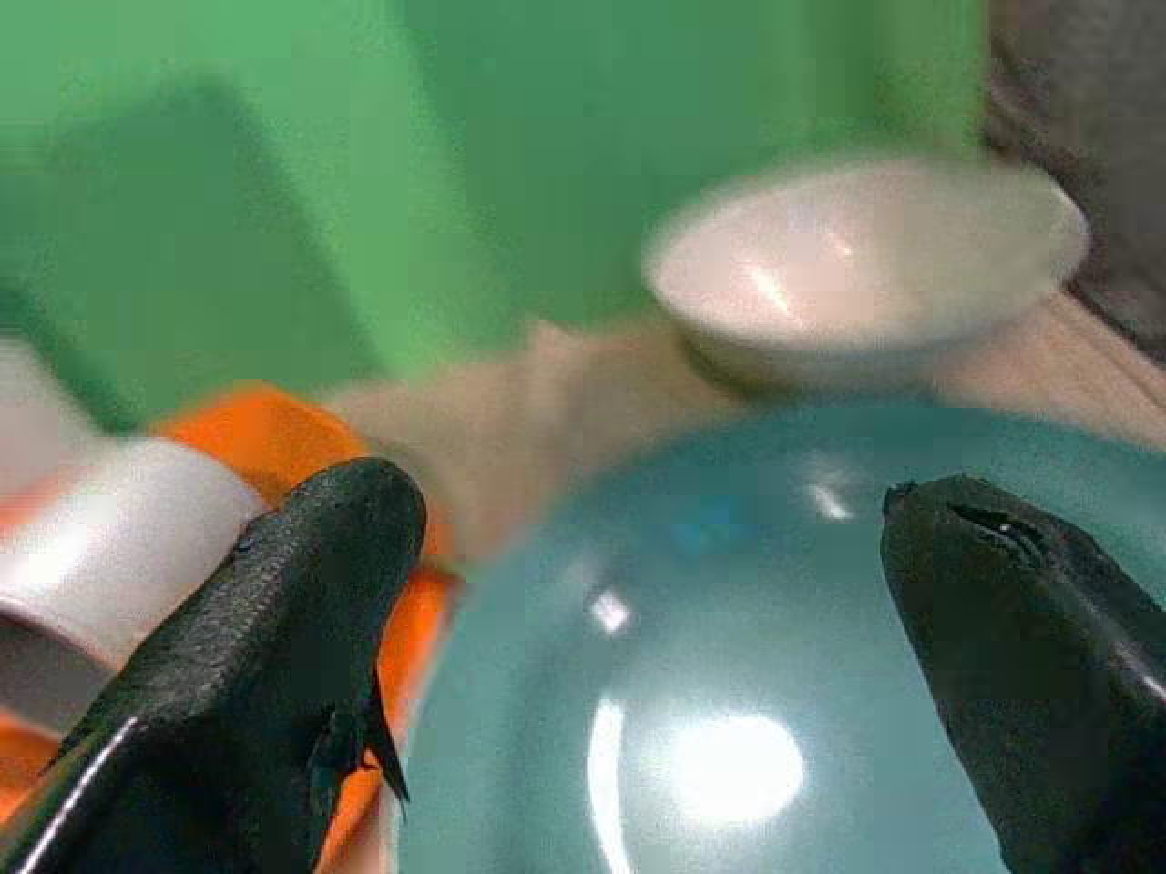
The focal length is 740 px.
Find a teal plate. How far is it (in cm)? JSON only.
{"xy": [678, 687], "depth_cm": 20.3}
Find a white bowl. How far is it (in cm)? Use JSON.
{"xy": [824, 277], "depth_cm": 33.1}
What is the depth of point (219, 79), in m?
0.328
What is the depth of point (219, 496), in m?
0.244
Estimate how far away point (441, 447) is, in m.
0.350
